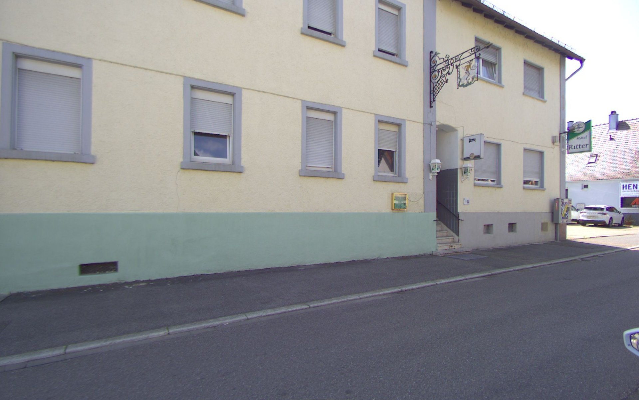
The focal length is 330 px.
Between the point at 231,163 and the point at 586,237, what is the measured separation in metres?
16.2

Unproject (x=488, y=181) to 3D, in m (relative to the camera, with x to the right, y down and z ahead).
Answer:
(6.16, -0.75, 12.16)

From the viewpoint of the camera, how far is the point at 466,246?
1079 centimetres

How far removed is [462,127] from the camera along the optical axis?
445 inches

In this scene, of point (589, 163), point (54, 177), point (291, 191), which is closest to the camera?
point (54, 177)

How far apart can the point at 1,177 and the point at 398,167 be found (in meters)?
8.72

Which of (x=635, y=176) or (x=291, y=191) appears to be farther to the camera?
(x=635, y=176)

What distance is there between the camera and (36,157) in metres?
5.45

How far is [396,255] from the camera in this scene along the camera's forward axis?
940 cm

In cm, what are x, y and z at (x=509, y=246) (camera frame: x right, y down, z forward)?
(669, 151, 1170)

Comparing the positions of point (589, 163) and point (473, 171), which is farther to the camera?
point (589, 163)

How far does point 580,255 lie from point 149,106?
12.7 meters

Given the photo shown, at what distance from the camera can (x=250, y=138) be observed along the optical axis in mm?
7341

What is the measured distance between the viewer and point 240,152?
7.23 m

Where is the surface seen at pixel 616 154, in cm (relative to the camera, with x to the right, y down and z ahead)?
(2616, -411, 2907)

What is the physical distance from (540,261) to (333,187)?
6213mm

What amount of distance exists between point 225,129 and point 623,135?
37260 millimetres

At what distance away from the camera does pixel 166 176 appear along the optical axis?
21.3 feet

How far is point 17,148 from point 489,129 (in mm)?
13172

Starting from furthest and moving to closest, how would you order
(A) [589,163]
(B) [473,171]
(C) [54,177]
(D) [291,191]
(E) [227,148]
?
(A) [589,163] > (B) [473,171] > (D) [291,191] > (E) [227,148] > (C) [54,177]

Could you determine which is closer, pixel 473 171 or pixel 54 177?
pixel 54 177

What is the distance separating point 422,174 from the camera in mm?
10190

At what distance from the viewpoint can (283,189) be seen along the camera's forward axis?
779cm
